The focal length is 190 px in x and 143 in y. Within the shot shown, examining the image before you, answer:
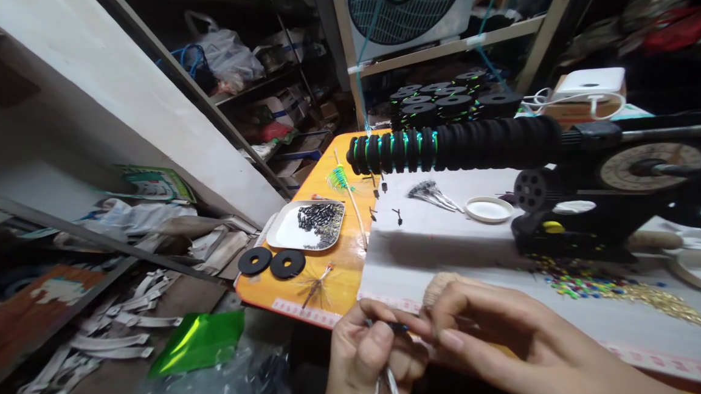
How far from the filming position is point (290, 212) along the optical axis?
0.400m

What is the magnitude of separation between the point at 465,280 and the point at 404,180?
26.7 centimetres

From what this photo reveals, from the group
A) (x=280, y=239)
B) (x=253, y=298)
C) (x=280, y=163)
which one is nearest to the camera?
(x=253, y=298)

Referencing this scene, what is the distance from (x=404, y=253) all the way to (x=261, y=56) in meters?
1.466

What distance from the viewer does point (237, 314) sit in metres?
0.798

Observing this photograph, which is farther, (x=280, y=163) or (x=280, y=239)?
(x=280, y=163)

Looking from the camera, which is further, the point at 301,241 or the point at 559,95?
the point at 559,95

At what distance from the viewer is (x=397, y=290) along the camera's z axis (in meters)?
0.250

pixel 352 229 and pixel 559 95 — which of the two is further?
pixel 559 95

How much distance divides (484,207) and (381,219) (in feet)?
0.485

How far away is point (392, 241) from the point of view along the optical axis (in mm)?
300

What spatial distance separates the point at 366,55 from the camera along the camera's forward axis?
503 millimetres

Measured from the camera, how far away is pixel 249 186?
851 mm

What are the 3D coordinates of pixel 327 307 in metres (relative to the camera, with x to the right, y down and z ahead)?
(-0.032, 0.185, 0.258)

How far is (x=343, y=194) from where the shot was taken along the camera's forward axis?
0.420 metres

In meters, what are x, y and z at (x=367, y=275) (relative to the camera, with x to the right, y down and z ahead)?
(0.020, 0.134, 0.267)

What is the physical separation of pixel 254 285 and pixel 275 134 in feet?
3.562

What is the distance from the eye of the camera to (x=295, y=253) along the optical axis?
0.312 meters

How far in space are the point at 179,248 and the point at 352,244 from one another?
898 millimetres

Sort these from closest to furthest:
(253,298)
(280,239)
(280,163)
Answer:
(253,298) < (280,239) < (280,163)

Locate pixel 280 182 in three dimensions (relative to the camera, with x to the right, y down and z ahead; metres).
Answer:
(-0.408, -0.114, 1.071)

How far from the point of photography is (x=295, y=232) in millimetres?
359

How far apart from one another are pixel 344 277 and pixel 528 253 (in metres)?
0.225
